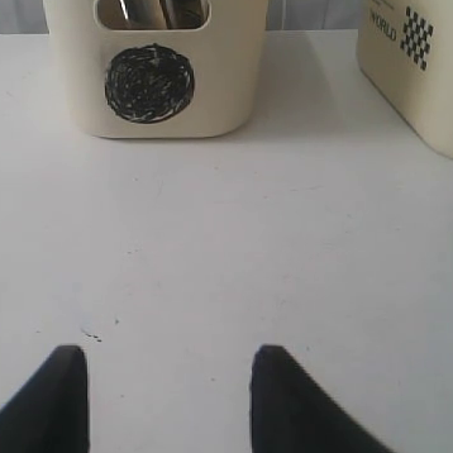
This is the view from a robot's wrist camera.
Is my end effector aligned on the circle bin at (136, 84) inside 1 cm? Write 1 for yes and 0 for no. 0
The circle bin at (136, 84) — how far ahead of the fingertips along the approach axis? Roughly 36.5 cm
